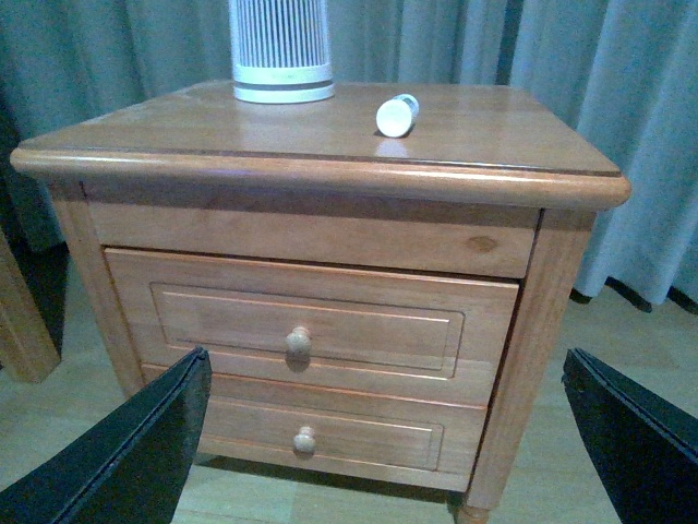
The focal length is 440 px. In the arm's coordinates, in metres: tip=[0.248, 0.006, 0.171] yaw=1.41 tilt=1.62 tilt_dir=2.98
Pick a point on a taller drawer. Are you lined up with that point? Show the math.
Taller drawer: pixel (311, 322)
Going straight down, the gripper lands at: (382, 443)
Gap right in the image ~ -0.051 m
Gap up in the image ~ 0.264 m
Image right, in the arm's axes = (cos(yaw), sin(yaw)) = (cos(1.41), sin(1.41)) = (0.160, 0.987)
Image up, in the arm's axes = (-sin(yaw), cos(yaw)) = (-0.987, 0.160)
Move = gap right * image right + gap up * image up = -0.051 * (0.160, 0.987) + 0.264 * (-0.987, 0.160) = (-0.269, -0.008) m
Target = tip + move = (0.248, 0.006) + (-0.269, -0.008) = (-0.021, -0.002) m
Length of the move = sqrt((-0.269)**2 + (-0.008)**2) = 0.269 m
Lined up (within 0.02 m)? 0.269 >= 0.02, so no
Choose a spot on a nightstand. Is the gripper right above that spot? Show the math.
Nightstand: pixel (328, 165)
Going straight down, the gripper lands at: (382, 443)
Gap right in the image ~ -0.025 m
Gap up in the image ~ 0.237 m
Image right, in the arm's axes = (cos(yaw), sin(yaw)) = (cos(1.41), sin(1.41)) = (0.160, 0.987)
Image up, in the arm's axes = (-sin(yaw), cos(yaw)) = (-0.987, 0.160)
Move = gap right * image right + gap up * image up = -0.025 * (0.160, 0.987) + 0.237 * (-0.987, 0.160) = (-0.238, 0.013) m
Target = tip + move = (0.248, 0.006) + (-0.238, 0.013) = (0.010, 0.019) m
Length of the move = sqrt((-0.238)**2 + 0.013**2) = 0.238 m
Lined up (within 0.02 m)? 0.238 >= 0.02, so no
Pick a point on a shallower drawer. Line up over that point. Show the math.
Shallower drawer: pixel (317, 430)
Going straight down, the gripper lands at: (382, 443)
Gap right in the image ~ -0.056 m
Gap up in the image ~ 0.278 m
Image right, in the arm's axes = (cos(yaw), sin(yaw)) = (cos(1.41), sin(1.41)) = (0.160, 0.987)
Image up, in the arm's axes = (-sin(yaw), cos(yaw)) = (-0.987, 0.160)
Move = gap right * image right + gap up * image up = -0.056 * (0.160, 0.987) + 0.278 * (-0.987, 0.160) = (-0.283, -0.011) m
Target = tip + move = (0.248, 0.006) + (-0.283, -0.011) = (-0.035, -0.005) m
Length of the move = sqrt((-0.283)**2 + (-0.011)**2) = 0.283 m
Lined up before the move (within 0.02 m)? 0.283 >= 0.02, so no
